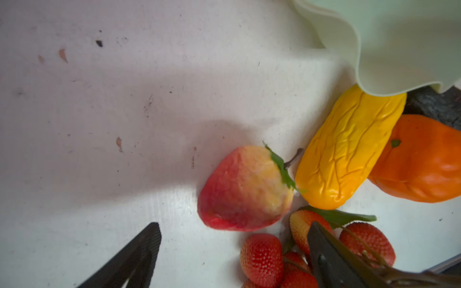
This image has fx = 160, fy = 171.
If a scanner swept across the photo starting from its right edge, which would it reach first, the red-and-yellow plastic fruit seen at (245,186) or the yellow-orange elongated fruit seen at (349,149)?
the yellow-orange elongated fruit
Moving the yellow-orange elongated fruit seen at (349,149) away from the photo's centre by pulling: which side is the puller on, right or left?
right
